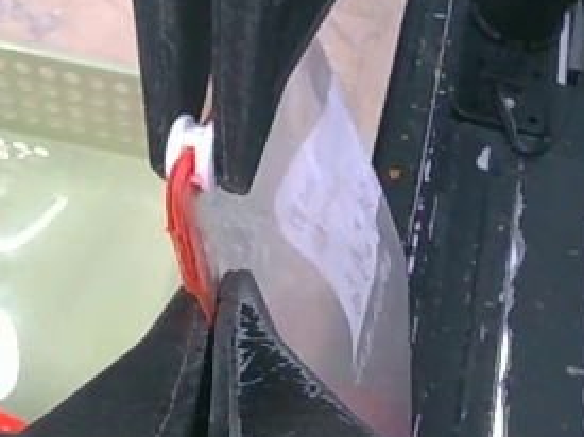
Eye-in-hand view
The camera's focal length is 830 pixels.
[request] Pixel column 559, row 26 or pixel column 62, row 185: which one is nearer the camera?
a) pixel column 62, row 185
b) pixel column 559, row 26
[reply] a) pixel column 62, row 185
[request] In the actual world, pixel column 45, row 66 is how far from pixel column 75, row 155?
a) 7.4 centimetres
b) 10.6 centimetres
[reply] a) 7.4 centimetres
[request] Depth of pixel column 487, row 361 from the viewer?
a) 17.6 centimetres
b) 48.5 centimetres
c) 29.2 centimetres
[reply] b) 48.5 centimetres
